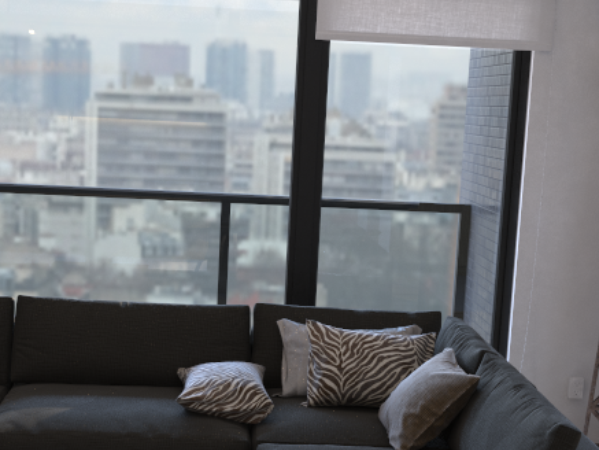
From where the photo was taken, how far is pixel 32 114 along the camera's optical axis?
211 inches

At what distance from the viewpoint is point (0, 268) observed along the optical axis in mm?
5408

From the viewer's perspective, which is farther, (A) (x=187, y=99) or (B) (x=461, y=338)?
(A) (x=187, y=99)

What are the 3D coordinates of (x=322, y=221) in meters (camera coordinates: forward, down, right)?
(5.48, -0.01, 0.10)

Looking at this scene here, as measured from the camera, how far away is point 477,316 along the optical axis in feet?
18.2

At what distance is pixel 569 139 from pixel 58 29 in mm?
2288

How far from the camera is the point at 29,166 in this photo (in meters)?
5.37

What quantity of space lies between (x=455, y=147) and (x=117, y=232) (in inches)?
61.4

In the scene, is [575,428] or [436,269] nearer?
[575,428]

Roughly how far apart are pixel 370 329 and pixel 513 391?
116cm

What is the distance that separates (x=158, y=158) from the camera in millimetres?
5401

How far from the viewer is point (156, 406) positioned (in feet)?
14.7

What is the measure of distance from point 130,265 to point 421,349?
1.48 metres

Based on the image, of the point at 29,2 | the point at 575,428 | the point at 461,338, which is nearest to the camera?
the point at 575,428

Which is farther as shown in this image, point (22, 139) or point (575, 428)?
point (22, 139)

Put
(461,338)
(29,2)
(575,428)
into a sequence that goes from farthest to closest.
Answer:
(29,2)
(461,338)
(575,428)

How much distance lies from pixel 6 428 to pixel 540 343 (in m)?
2.50

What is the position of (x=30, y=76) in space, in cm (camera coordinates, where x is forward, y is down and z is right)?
(533, -65, -117)

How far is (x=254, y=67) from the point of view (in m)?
5.39

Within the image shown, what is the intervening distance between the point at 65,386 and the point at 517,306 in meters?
2.06

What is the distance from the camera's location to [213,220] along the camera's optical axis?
5443 millimetres

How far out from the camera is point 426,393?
4.10 meters

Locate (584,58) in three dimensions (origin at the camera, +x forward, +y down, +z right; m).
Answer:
(5.39, -0.72, 1.24)
